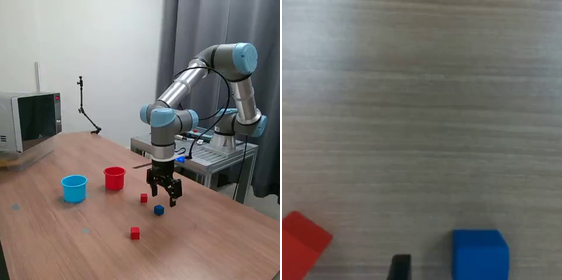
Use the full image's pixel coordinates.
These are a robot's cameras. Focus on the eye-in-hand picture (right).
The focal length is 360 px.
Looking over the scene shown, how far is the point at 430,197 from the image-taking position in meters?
0.196

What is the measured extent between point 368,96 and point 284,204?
0.073 m

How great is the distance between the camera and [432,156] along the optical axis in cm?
19.5

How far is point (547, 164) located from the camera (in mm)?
195

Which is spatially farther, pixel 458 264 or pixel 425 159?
pixel 425 159

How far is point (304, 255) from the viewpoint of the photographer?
0.562ft

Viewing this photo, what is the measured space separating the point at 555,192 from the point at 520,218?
24 millimetres

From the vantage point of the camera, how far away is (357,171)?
19.5 cm

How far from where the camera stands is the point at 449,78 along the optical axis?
0.630 feet

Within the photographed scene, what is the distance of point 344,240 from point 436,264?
5.2 centimetres

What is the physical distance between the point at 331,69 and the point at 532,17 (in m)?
0.111

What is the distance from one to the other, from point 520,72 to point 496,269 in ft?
0.339

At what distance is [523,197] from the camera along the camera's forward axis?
197 millimetres

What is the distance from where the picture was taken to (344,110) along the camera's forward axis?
0.193m

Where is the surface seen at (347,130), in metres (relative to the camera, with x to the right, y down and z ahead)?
(-0.040, -0.005, 0.194)

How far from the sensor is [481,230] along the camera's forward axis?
19.7cm

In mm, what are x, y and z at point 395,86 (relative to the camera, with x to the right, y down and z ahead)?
(-15, -29, 192)

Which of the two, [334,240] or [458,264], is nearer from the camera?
[458,264]

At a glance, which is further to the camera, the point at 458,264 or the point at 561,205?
the point at 561,205

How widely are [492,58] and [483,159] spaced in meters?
0.055

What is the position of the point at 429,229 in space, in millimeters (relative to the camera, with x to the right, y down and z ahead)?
(4, 50, 197)
